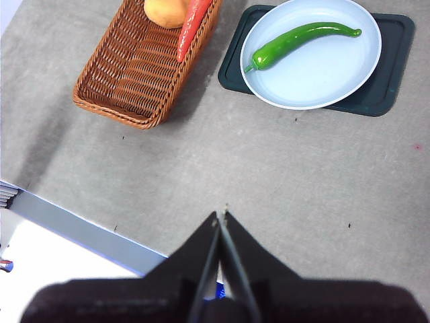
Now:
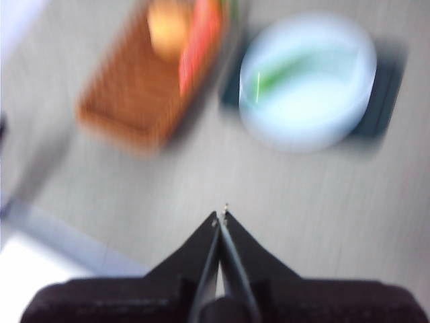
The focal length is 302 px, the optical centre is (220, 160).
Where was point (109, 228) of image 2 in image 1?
[116, 213]
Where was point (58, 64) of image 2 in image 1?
[52, 49]
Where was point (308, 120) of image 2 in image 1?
[313, 92]
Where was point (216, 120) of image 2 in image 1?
[218, 95]
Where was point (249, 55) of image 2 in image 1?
[249, 27]
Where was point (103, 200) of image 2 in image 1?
[107, 186]
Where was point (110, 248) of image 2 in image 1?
[118, 233]
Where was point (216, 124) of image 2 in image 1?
[218, 102]
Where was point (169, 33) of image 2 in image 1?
[164, 8]
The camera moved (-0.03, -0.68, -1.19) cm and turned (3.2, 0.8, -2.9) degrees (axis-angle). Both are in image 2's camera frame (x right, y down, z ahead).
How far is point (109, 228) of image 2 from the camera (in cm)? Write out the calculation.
Same point in image 1: (116, 213)
Lens distortion: small
Corrected for the turn = (116, 213) rotated by (-3.2, -0.8, 2.9) degrees = (107, 225)
Shift in y = 225 − 228 = -3 px, too small to triangulate
Depth ≈ 50.1 cm
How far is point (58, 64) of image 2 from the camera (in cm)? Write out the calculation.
Same point in image 1: (52, 49)
Lens distortion: small
Corrected for the turn = (52, 49) rotated by (-3.2, -0.8, 2.9) degrees = (55, 59)
Shift in y = 59 − 64 = -5 px, too small to triangulate
Depth ≈ 70.4 cm
